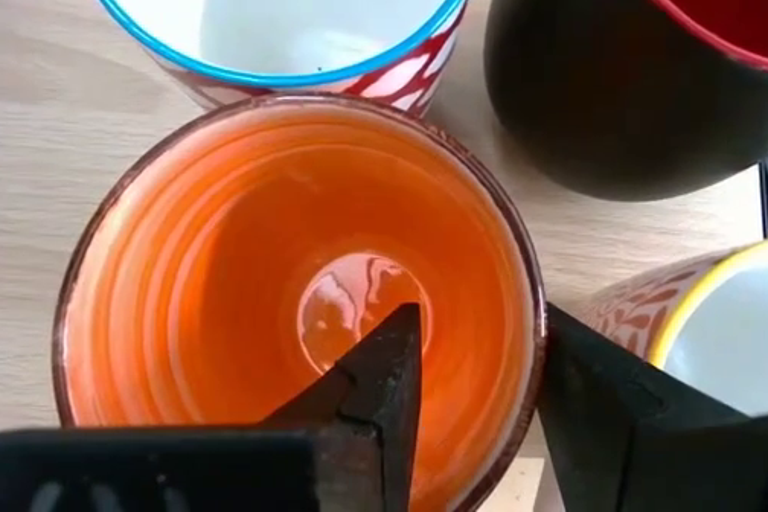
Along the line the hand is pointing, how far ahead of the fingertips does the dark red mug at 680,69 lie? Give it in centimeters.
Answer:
Roughly 1.6 centimeters.
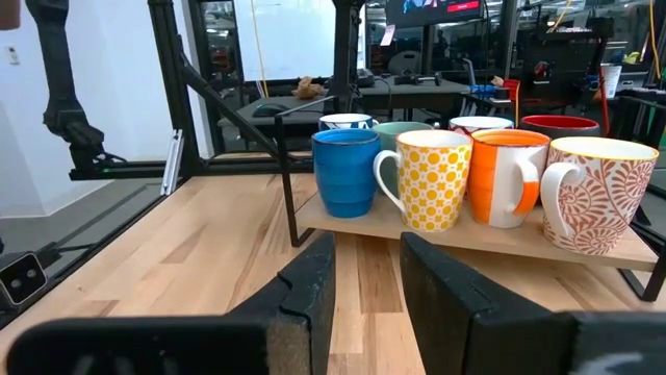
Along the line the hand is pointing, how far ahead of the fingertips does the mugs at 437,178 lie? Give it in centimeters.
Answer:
Roughly 24.7 centimeters.
